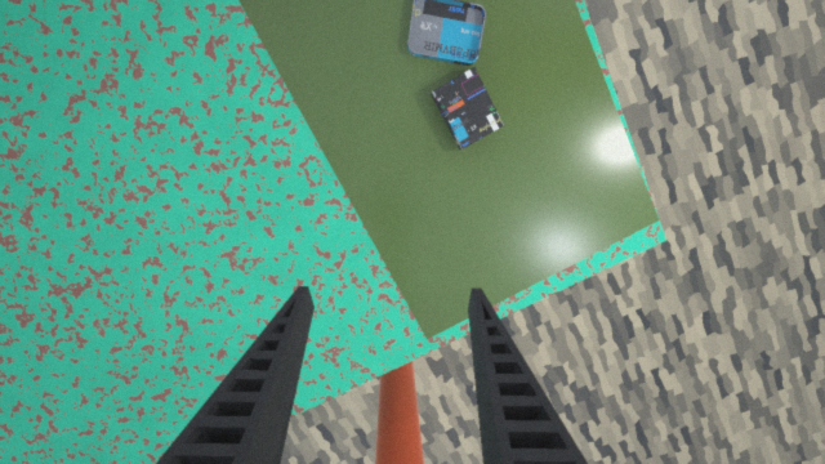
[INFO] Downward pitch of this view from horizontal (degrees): 80 degrees
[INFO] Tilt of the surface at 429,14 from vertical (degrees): 90 degrees
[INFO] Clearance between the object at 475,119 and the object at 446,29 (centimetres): 0.7 centimetres
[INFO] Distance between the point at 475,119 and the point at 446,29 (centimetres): 11.5 centimetres
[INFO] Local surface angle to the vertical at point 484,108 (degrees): 90 degrees
